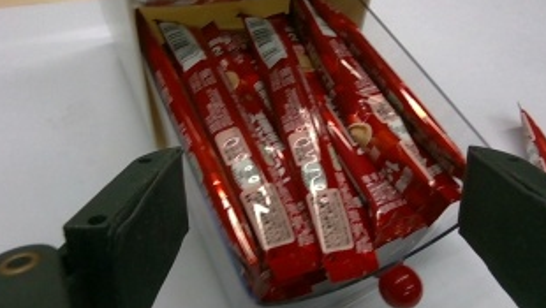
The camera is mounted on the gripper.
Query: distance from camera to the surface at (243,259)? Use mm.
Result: Estimated at 126 mm.
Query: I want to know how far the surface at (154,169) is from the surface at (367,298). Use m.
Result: About 0.134 m, straight-line.
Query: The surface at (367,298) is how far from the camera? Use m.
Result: Close to 0.179 m.
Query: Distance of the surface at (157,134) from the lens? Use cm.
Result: About 19.6 cm.
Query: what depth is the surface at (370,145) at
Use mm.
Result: 174 mm, roughly.
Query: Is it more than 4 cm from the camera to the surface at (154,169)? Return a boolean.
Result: true
